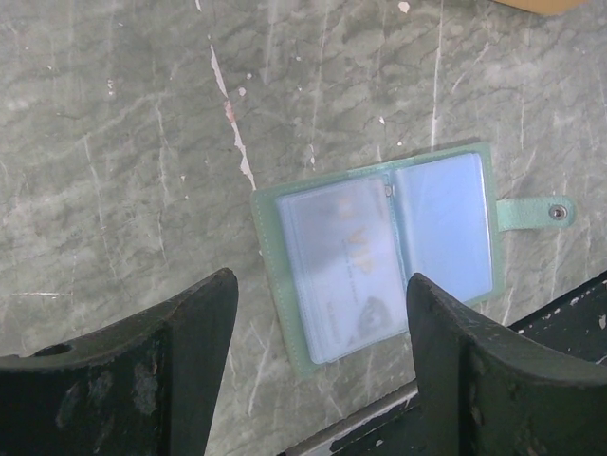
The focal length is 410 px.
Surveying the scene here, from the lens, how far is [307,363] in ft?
0.731

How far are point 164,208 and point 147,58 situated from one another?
6.9 cm

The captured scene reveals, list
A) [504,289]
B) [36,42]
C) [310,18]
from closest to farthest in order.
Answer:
[36,42] → [310,18] → [504,289]

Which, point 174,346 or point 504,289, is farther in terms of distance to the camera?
point 504,289

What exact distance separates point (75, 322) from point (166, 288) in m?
0.041

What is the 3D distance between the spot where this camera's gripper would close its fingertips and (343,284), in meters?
0.077

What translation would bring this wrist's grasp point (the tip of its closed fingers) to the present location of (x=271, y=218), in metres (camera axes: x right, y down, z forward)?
(-0.022, -0.023, 0.063)

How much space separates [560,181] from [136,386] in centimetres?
31.5

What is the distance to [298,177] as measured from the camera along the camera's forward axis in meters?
0.223

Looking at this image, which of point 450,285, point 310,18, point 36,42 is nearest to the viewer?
point 36,42

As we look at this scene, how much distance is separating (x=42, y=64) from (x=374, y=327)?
0.203 m

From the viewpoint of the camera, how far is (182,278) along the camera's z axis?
20.7 centimetres

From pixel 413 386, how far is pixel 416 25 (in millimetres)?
226

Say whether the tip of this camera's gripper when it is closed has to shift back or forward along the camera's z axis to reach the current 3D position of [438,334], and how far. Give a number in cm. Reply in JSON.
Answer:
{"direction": "back", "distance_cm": 4.9}

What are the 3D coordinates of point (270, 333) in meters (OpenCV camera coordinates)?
(-0.017, 0.058, 0.224)

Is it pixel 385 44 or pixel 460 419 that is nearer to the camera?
pixel 460 419

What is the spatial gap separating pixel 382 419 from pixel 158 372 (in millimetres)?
205

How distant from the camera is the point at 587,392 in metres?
0.042

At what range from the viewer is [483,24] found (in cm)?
25.6

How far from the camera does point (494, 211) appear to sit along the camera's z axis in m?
0.267

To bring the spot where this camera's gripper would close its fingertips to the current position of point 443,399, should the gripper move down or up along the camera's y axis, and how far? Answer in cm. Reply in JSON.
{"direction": "down", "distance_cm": 2.2}

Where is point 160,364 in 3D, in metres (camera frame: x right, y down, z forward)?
(-0.030, 0.028, 0.088)

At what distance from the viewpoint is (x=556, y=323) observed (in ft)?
0.983

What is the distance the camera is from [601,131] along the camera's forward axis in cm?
30.2

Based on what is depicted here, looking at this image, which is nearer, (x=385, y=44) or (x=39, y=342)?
(x=39, y=342)

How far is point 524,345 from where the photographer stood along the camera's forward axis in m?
0.079

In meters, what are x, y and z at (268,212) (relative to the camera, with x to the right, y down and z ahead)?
(-0.017, -0.008, 0.212)
